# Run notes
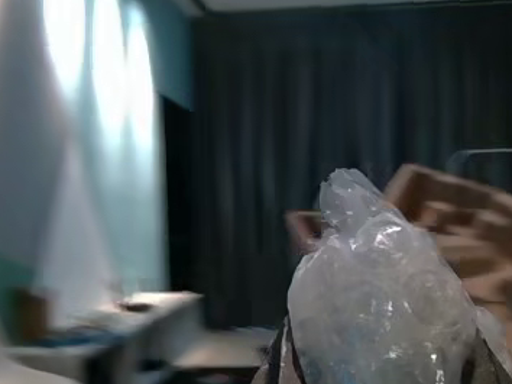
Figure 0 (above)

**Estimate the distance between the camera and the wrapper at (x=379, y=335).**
7.5 cm

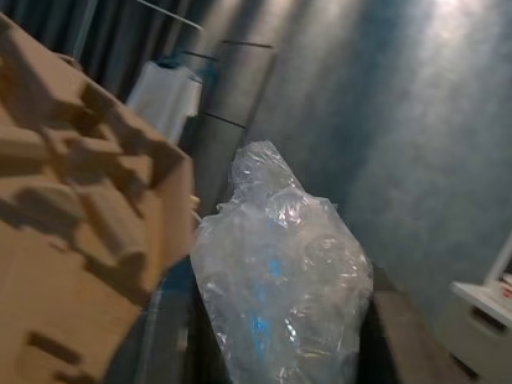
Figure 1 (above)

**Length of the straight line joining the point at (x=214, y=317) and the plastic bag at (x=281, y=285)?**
1.1 cm

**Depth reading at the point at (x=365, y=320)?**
7.8 cm

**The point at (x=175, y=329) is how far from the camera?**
7.1 cm

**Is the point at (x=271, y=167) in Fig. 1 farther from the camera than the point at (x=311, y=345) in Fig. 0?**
Yes

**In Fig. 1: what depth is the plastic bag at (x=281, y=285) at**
7.7 cm

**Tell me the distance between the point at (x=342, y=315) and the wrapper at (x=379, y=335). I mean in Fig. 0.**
0.6 cm

